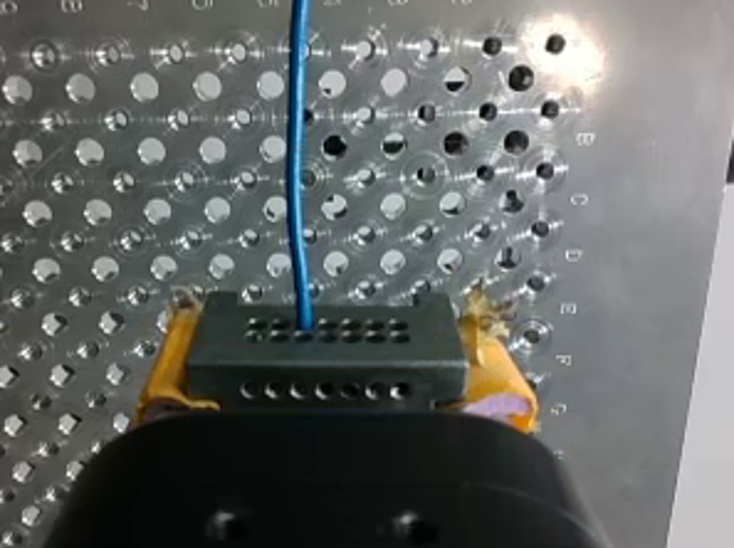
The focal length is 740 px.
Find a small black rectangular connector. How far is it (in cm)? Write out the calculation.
Location: (379, 356)
Opposite edges: (191, 350), (463, 353)
Size in the image = √((463 - 191)² + (353 - 350)²) = 272 px
Physical size ≈ 4.1 cm
Depth = focal length · physical size / size in the image = 740 · 4.1 / 272 = 11.2 cm
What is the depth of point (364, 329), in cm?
11.7
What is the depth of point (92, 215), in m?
0.25
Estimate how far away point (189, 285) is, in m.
0.27
